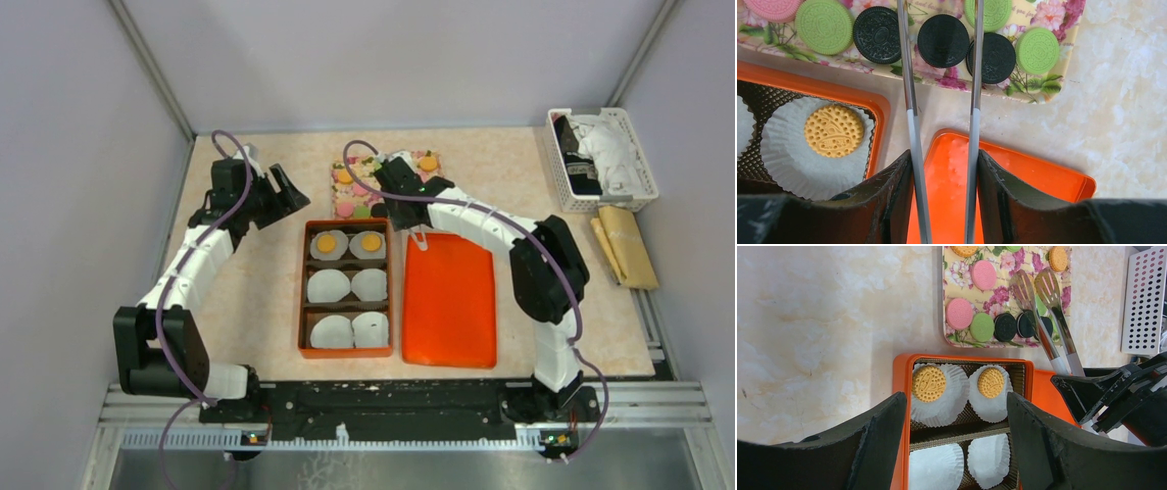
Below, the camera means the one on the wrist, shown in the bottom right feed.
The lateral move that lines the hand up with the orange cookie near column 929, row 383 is four centimetres to the left.
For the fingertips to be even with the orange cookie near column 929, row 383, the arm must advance nine centimetres.
